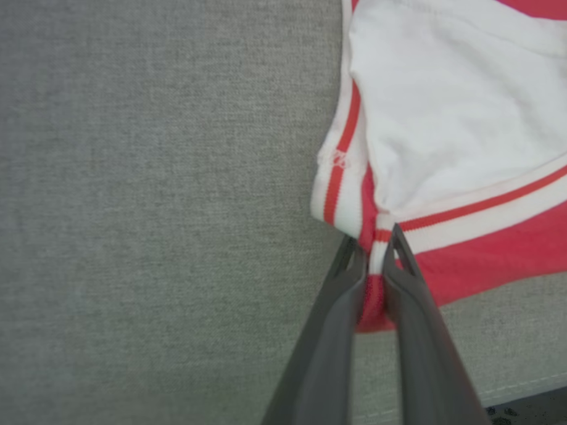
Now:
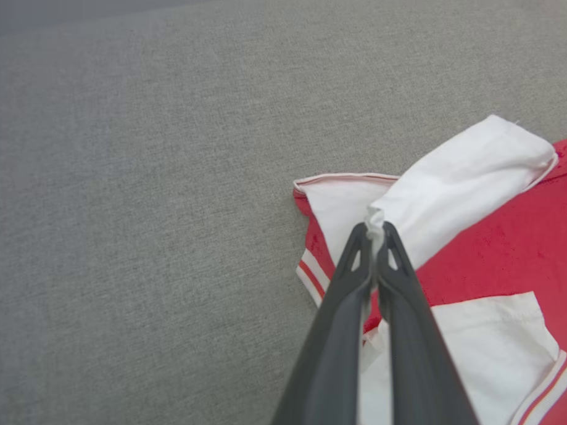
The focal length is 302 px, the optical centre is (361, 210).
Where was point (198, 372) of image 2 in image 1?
out of view
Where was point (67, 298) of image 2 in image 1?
out of view
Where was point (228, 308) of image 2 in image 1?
out of view
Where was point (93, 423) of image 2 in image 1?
out of view
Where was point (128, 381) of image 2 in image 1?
out of view
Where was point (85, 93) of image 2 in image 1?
out of view
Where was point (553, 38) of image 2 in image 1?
out of view
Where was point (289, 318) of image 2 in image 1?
out of view
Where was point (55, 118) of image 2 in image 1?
out of view
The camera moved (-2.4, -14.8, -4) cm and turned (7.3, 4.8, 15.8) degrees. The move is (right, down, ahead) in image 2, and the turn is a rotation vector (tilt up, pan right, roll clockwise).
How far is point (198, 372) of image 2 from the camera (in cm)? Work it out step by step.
Match in image 1: out of view, so can't triangulate
Depth by eye ≈ 16.4 cm
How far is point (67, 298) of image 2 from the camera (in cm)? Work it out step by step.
Match in image 1: out of view, so can't triangulate
Depth by eye ≈ 16.4 cm
